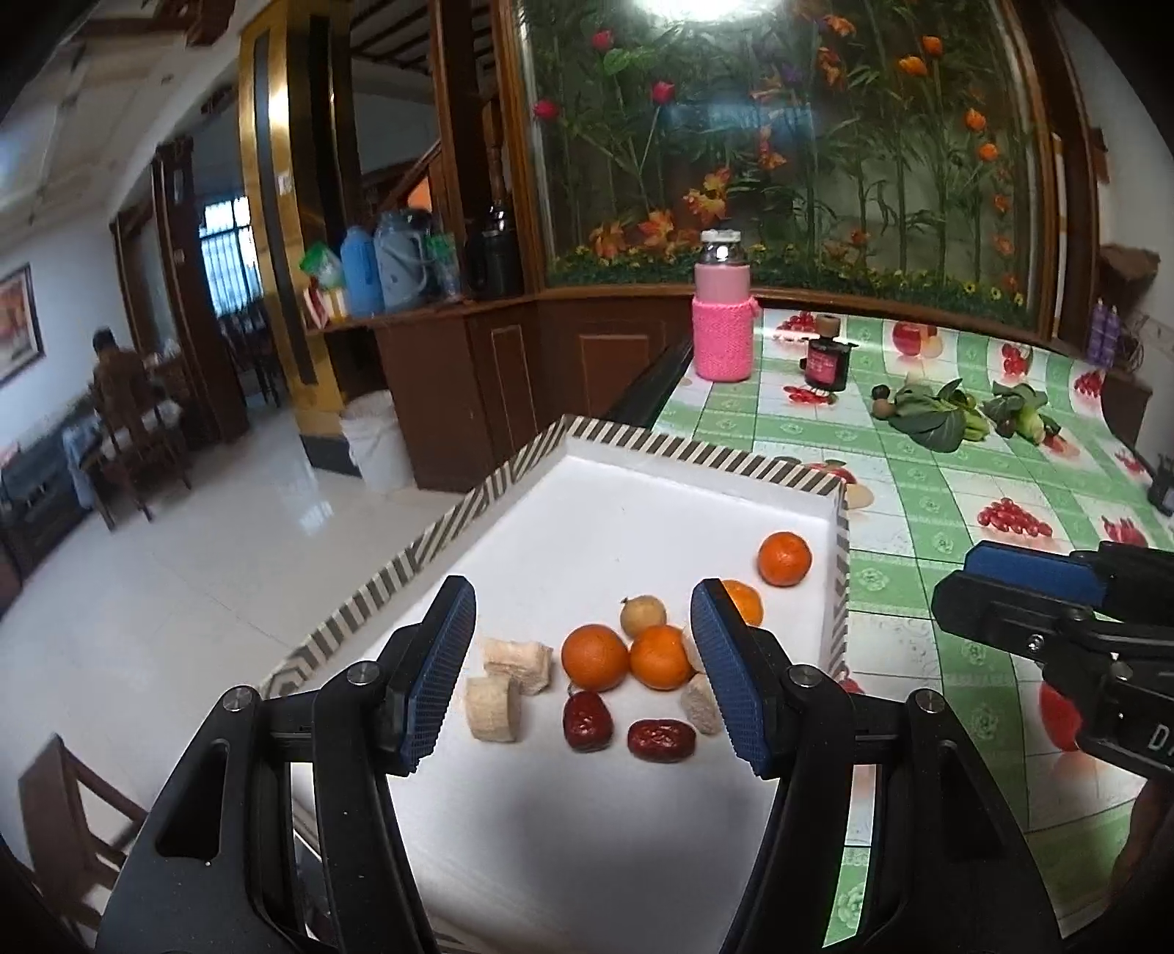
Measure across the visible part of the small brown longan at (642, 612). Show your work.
True span ≈ 2.3 cm
Endpoints: (620, 623), (663, 603)
Span in pixels = √((663 − 620)² + (623 − 603)²) = 47 px
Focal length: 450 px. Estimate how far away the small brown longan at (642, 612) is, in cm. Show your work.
Distance from the camera = focal length × true span ÷ span in pixels = 450 × 2.3 ÷ 47 = 22.0 cm
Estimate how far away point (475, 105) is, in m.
1.185
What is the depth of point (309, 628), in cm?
120.4
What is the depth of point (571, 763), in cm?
16.5
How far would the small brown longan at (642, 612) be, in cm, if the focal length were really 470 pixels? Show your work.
Distance from the camera = focal length × true span ÷ span in pixels = 470 × 2.3 ÷ 47 = 23.0 cm
